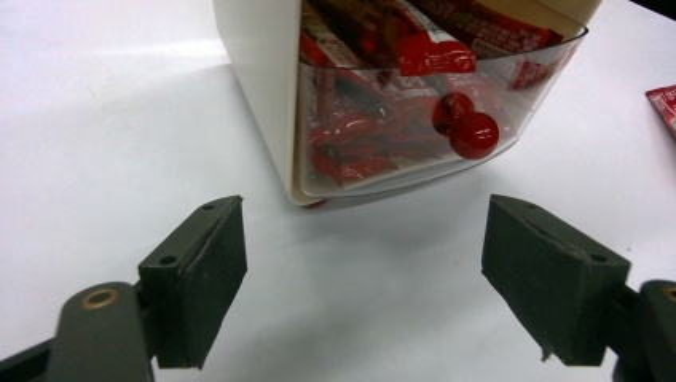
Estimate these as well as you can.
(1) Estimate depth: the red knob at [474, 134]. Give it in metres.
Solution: 0.12 m or so.
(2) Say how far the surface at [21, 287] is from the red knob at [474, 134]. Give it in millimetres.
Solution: I'd say 178 mm.
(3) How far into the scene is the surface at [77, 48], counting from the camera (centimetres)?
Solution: Close to 24 cm.
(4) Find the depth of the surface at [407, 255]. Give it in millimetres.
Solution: Maybe 157 mm.
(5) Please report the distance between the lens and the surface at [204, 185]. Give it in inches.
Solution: Approximately 7 in.
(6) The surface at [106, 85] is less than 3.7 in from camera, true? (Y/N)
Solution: N
